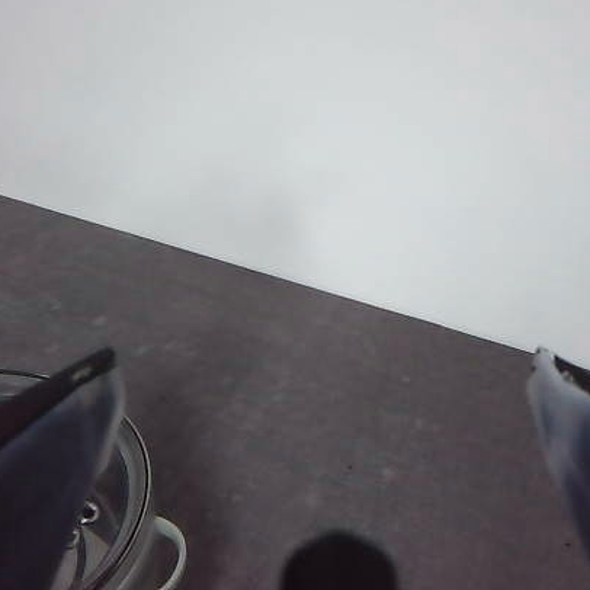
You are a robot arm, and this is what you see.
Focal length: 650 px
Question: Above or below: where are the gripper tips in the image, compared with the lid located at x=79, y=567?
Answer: Above.

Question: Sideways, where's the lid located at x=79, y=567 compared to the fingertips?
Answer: Left 0.181 m.

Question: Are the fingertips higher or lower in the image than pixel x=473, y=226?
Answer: Lower.

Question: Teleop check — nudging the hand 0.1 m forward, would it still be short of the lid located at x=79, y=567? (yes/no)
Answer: Yes.

